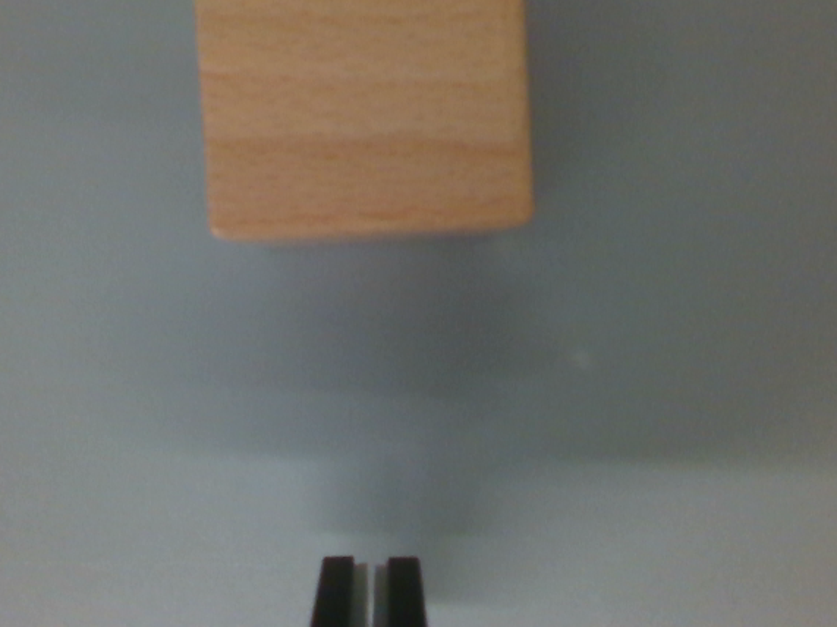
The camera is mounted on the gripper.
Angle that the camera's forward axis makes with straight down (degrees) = 5
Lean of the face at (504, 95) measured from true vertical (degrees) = 87
